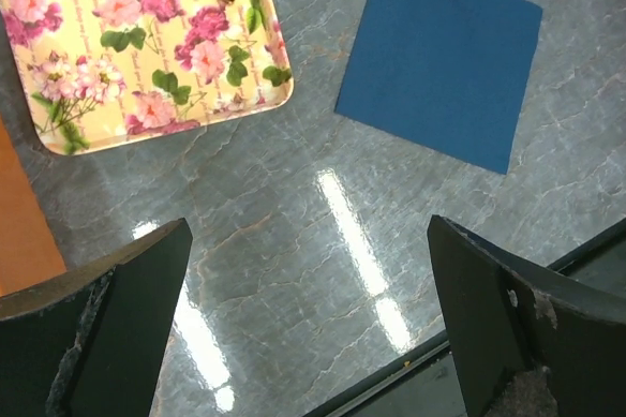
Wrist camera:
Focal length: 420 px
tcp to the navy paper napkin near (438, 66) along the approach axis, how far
The navy paper napkin near (438, 66) is 0.284 metres ahead.
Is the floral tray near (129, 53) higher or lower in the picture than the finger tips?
In the picture, the floral tray near (129, 53) appears higher than the finger tips.
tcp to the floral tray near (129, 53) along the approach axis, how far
The floral tray near (129, 53) is 0.228 metres ahead.
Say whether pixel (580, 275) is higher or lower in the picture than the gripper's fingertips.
Pixel (580, 275) is lower in the picture.
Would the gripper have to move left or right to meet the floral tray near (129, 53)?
Left, as far as I can tell.
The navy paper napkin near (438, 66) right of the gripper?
yes
